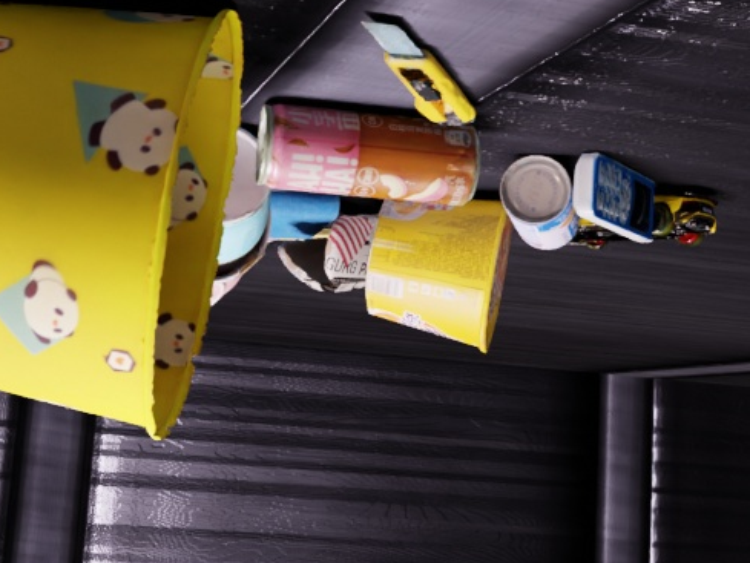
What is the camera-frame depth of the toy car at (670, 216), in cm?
117.6
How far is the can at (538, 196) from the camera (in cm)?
110.7
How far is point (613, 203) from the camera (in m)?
1.060
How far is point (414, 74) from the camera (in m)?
0.829
